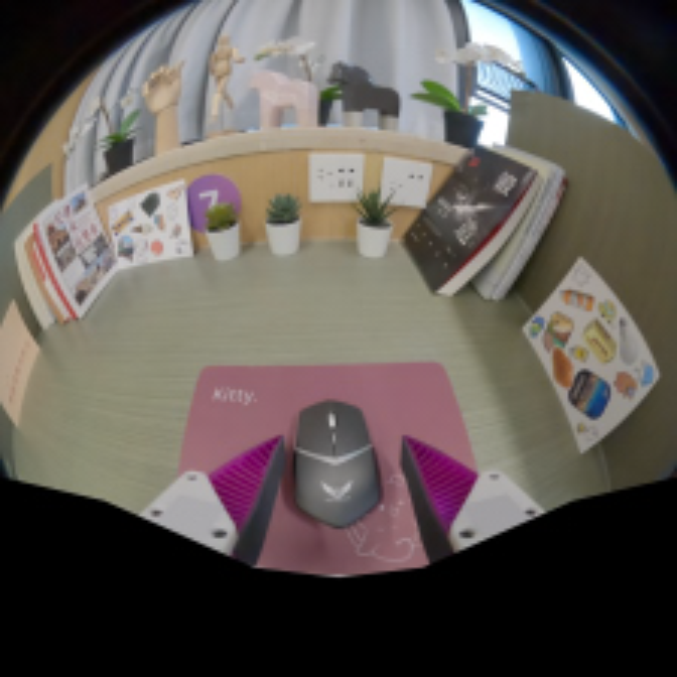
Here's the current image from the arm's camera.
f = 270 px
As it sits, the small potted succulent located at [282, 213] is 98 mm tall.
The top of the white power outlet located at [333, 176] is 154 mm above the table.
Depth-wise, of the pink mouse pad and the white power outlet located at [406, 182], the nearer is the pink mouse pad.
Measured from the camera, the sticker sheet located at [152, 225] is 374 mm away.
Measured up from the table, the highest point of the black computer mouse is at 37 mm.
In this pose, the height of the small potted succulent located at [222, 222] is 92 mm.
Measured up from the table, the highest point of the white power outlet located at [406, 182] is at 156 mm.
